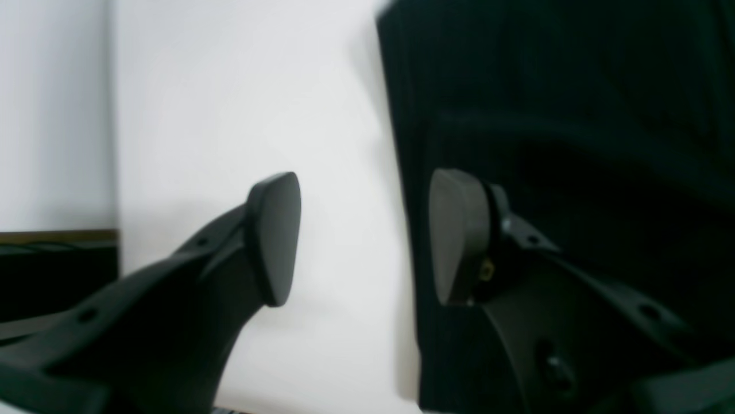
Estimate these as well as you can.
what's the gap in depth from pixel [427, 294] to pixel [98, 64]
A. 3.8 cm
B. 17.3 cm
C. 8.1 cm
D. 37.2 cm
B
does the shirt seen at [575, 115] sit closer to the lens than pixel [265, 354] does
A. No
B. Yes
B
If I'm looking through this camera, how far away is pixel [227, 236]?
A. 18.1 cm
B. 8.1 cm
C. 5.5 cm
D. 12.2 cm
B
Say the depth of pixel [621, 52].
A. 75.2 cm
B. 16.9 cm
C. 35.7 cm
B
